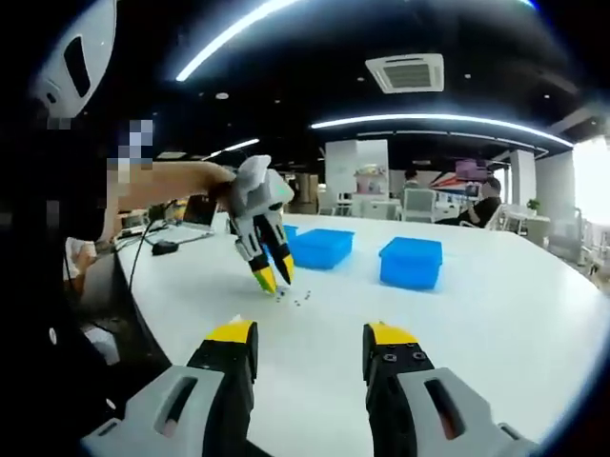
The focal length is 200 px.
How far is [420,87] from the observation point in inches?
69.44

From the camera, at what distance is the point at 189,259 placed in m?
0.474

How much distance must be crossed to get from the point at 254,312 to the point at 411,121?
421.7 centimetres

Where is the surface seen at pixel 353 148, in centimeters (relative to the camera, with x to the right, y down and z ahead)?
(94.9, -178.5, 397.8)

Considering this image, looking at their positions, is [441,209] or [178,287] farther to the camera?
[441,209]

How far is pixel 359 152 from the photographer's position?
394.9cm

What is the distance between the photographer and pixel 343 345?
0.200m

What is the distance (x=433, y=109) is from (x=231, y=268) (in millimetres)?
3616

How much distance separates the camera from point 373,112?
116.54 inches

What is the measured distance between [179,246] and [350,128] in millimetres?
4075

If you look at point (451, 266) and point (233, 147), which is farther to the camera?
point (233, 147)

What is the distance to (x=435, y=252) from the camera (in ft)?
1.322

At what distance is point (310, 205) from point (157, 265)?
382.9 cm

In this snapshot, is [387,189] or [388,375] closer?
[388,375]

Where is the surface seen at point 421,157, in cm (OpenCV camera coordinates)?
(254.7, -167.0, 381.7)

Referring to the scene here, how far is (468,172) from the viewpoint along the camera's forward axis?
2.296 metres

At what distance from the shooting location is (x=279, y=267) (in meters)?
0.326

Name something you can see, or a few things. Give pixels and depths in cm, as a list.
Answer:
- resistors (297, 303): 29.4 cm
